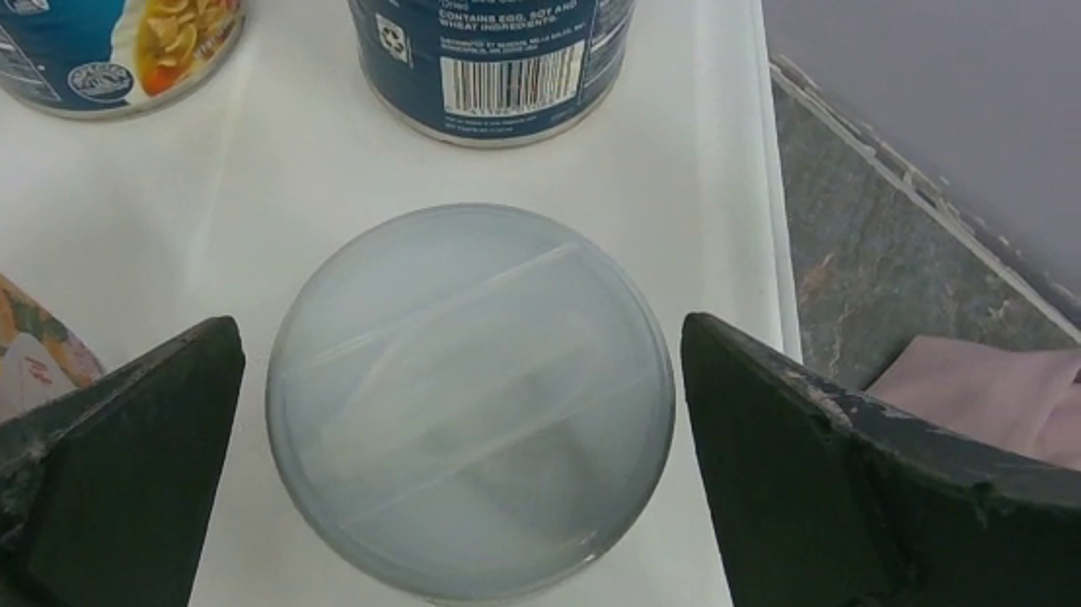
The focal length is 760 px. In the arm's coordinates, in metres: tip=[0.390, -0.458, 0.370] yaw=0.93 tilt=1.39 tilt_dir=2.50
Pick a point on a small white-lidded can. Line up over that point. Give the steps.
Small white-lidded can: at (472, 399)
Going straight down, the gripper lands at: (457, 330)
Offset right in the image ≈ 0.003 m
Offset up in the image ≈ -0.019 m
Image right, in the arm's axes = (cos(yaw), sin(yaw)) = (cos(0.93), sin(0.93)) = (0.598, 0.802)
Image up, in the arm's axes = (-sin(yaw), cos(yaw)) = (-0.802, 0.598)
Move = offset right × image right + offset up × image up = 0.003 × (0.598, 0.802) + (-0.019) × (-0.802, 0.598) = (0.017, -0.009) m
Goal = tip + move = (0.390, -0.458) + (0.017, -0.009) = (0.407, -0.467) m
Distance to move = √(0.017² + (-0.009)²) = 0.019 m
Already lined up (within 0.02 m)? 0.019 < 0.02, so yes
